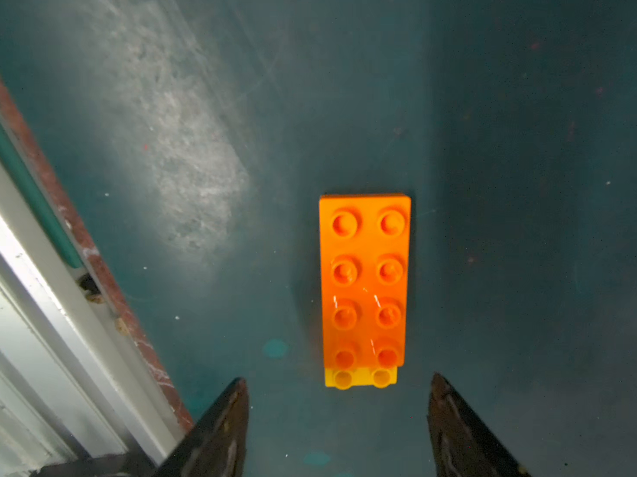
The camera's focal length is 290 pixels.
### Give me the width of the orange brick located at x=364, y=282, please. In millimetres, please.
32 millimetres

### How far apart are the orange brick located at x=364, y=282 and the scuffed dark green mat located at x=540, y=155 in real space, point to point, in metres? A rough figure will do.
0.08 metres

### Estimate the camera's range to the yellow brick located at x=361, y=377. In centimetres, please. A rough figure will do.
12 centimetres

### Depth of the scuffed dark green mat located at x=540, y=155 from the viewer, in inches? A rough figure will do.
4 inches

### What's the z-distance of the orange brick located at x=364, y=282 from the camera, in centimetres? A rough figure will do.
11 centimetres

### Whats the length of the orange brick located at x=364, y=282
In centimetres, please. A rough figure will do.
7 centimetres

